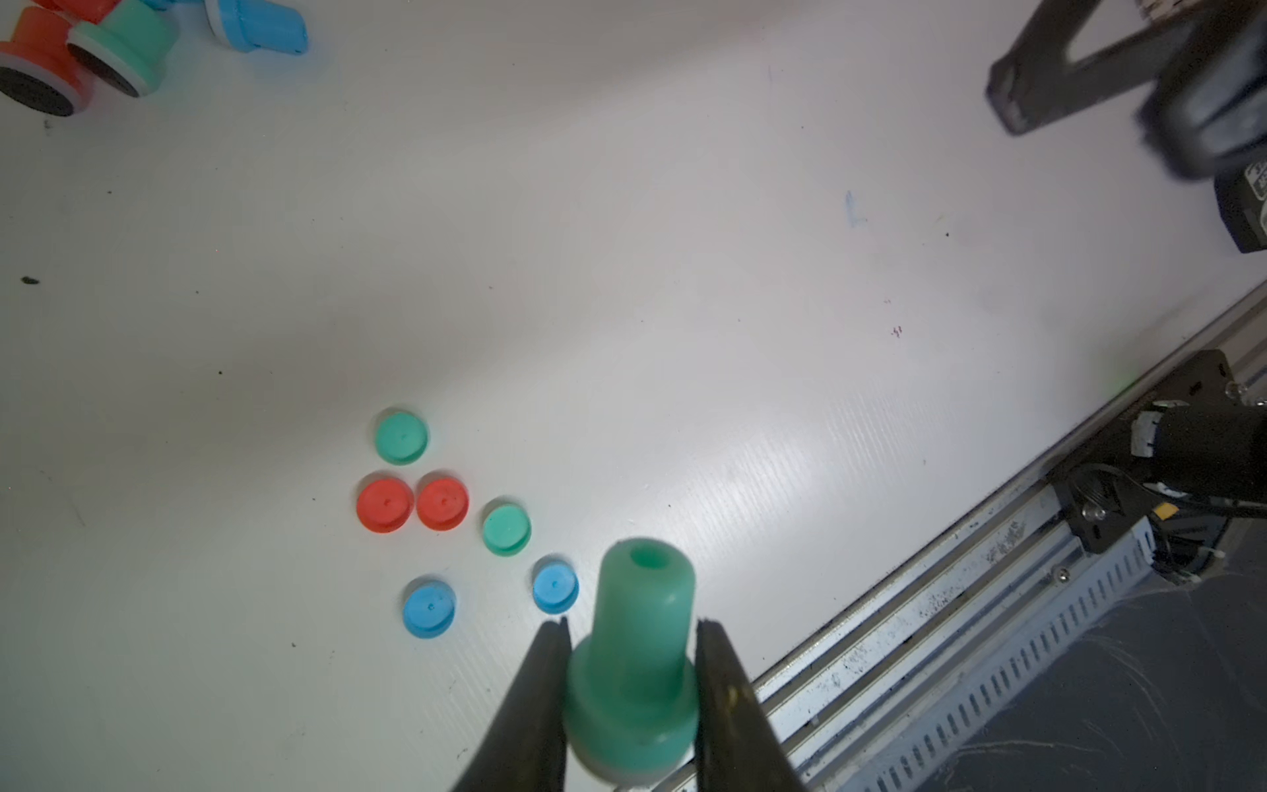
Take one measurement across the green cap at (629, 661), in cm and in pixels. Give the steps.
Physical size ≈ 2.3 cm
Edge pixels: (569, 661), (689, 661)
Size in the image = 689 - 569 = 120 px
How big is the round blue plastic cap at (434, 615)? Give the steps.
Physical size ≈ 2.6 cm
Edge pixels: (412, 592), (447, 628)
Size in the image = √((447 - 412)² + (628 - 592)²) = 50 px
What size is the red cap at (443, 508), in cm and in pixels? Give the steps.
Physical size ≈ 2.7 cm
Edge pixels: (443, 478), (443, 530)
Size in the image = 530 - 478 = 52 px
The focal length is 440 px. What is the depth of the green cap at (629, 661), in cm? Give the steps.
Distance = focal length · physical size / size in the image = 440 · 2.3 / 120 = 8.4 cm
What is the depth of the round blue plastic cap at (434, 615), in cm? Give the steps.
Distance = focal length · physical size / size in the image = 440 · 2.6 / 50 = 22.9 cm
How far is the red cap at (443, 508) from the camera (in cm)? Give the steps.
Distance = focal length · physical size / size in the image = 440 · 2.7 / 52 = 22.8 cm
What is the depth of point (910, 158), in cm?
31.0
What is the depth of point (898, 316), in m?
0.307
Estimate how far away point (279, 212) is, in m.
0.227
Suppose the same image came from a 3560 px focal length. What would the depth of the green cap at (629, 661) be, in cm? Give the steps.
Distance = focal length · physical size / size in the image = 3560 · 2.3 / 120 = 68.2 cm
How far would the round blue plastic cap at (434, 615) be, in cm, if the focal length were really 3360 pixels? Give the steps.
Distance = focal length · physical size / size in the image = 3360 · 2.6 / 50 = 174.7 cm
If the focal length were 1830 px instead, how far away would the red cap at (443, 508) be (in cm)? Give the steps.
Distance = focal length · physical size / size in the image = 1830 · 2.7 / 52 = 95.0 cm
